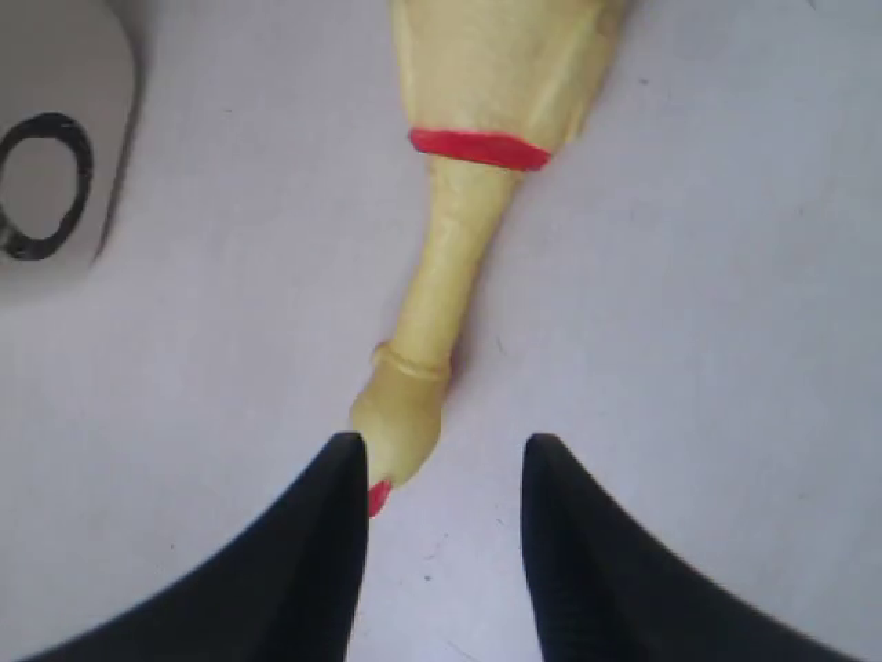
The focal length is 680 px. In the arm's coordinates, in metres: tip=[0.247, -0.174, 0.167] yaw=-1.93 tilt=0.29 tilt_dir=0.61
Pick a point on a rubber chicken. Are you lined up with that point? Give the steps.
Rubber chicken: at (500, 75)
Where the gripper would land: (543, 297)
Error right in the image ≈ -0.011 m
Error up in the image ≈ 0.084 m
Image right, in the arm's axes = (cos(yaw), sin(yaw)) = (cos(-1.93), sin(-1.93)) = (-0.352, -0.936)
Image up, in the arm's axes = (-sin(yaw), cos(yaw)) = (0.936, -0.352)
Move = error right · image right + error up · image up = -0.011 · (-0.352, -0.936) + 0.084 · (0.936, -0.352) = (0.082, -0.019) m
Target = tip + move = (0.247, -0.174) + (0.082, -0.019) = (0.329, -0.193) m
Length of the move = √(0.082² + (-0.019)²) = 0.084 m
Lined up (within 0.02 m)? 0.084 ≥ 0.02, so no
